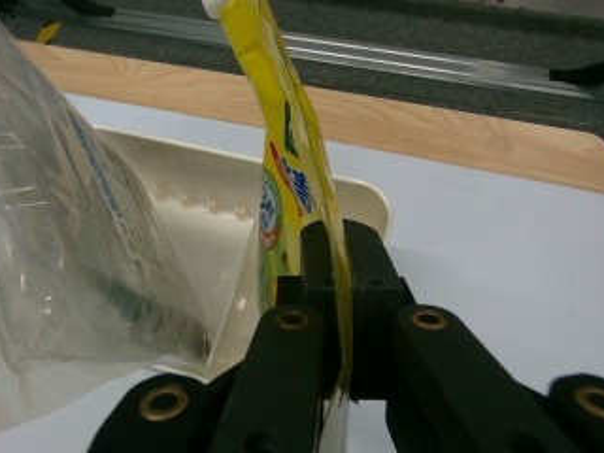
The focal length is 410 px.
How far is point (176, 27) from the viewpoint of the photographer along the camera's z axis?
126.4 cm

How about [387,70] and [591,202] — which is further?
[387,70]

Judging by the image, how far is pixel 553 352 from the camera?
0.304 metres

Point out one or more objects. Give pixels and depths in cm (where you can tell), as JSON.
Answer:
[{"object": "clear bag", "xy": [14, 234]}, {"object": "tray", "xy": [184, 185], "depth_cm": 33.7}, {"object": "yellow pouch", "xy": [293, 178]}]

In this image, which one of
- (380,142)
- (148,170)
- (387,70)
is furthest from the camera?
(387,70)

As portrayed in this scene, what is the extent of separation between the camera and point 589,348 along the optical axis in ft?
0.994

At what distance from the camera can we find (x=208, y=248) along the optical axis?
0.343 meters

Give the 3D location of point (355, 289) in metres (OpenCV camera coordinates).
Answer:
(0.010, 0.012, 0.080)

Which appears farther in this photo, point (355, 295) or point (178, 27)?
point (178, 27)

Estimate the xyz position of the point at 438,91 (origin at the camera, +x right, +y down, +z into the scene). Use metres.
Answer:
(0.375, -0.370, 1.123)

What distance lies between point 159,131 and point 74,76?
0.143m

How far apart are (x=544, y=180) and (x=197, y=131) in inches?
12.78

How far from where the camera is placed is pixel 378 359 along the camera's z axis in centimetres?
8.0

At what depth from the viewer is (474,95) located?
111.2 centimetres

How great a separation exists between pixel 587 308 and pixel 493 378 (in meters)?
0.323

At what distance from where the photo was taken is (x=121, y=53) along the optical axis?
1.249m

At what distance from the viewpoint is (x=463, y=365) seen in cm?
6.0

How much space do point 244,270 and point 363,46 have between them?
1.032m
